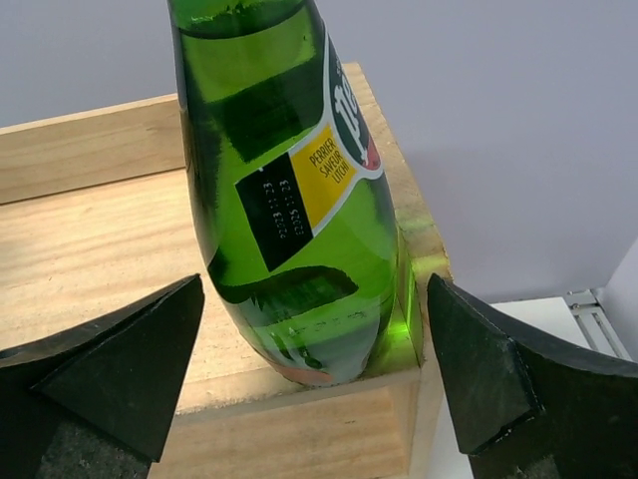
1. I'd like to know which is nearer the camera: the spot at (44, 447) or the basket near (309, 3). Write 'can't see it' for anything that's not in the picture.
can't see it
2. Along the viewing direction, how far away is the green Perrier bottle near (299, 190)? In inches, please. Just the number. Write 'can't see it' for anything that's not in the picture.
3.9
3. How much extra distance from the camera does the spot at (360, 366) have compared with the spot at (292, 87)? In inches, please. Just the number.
2.7
